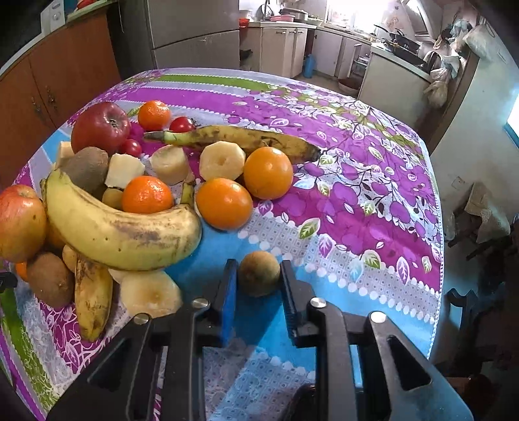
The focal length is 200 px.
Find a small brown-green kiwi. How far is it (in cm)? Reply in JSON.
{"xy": [259, 274], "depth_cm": 10.6}
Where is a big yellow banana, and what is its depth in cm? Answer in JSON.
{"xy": [123, 230], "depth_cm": 7.8}
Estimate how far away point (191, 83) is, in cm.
30.7
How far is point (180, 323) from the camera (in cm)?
6.3
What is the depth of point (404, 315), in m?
0.106
